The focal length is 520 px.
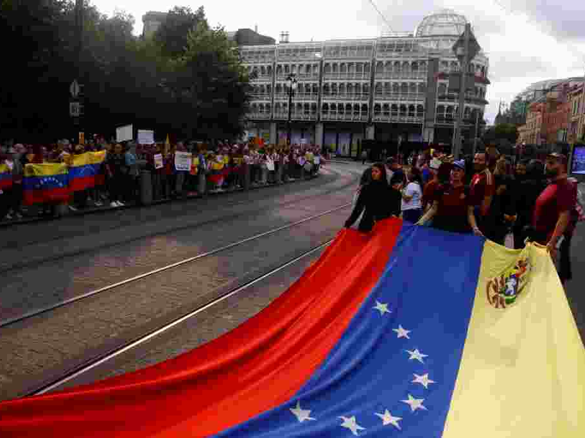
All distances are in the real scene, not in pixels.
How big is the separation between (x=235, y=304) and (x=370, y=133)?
7019 cm

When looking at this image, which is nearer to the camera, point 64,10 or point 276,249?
point 276,249

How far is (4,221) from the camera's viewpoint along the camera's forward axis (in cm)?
1253

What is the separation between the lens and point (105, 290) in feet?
24.8

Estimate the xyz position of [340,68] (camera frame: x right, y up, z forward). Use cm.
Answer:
(730, 2280, 7867)

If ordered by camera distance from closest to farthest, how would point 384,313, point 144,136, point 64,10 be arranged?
point 384,313 → point 144,136 → point 64,10

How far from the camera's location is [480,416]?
383 cm

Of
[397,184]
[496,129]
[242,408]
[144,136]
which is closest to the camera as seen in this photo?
[242,408]

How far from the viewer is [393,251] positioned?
5987 mm

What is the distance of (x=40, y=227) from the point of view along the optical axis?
40.8 ft

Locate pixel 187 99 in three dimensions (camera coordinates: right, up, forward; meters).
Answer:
(-7.09, 8.04, 34.84)

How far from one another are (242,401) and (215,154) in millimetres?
18535

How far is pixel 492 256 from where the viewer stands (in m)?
5.70

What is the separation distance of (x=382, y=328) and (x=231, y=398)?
5.34ft

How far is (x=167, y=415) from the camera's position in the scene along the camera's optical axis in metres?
4.00

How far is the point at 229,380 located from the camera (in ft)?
14.8

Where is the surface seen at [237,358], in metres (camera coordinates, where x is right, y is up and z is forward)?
(-0.51, -1.29, 4.77)

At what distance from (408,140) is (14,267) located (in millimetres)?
68939

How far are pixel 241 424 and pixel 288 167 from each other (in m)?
27.7

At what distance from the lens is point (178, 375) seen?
4467 mm

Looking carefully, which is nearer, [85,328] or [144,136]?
[85,328]

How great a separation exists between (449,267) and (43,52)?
24.4 meters

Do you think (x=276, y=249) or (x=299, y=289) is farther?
(x=276, y=249)
